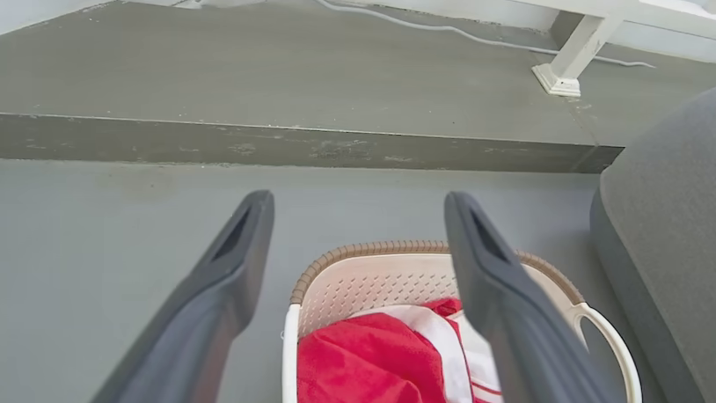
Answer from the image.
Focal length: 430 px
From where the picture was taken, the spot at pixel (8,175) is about 48.1cm away.
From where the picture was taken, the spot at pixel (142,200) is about 51.3cm away.
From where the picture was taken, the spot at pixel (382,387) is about 38.2cm away.
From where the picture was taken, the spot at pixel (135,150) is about 52.3cm away.
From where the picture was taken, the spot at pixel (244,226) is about 9.8cm away.
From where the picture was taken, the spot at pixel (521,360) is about 7.2cm away.
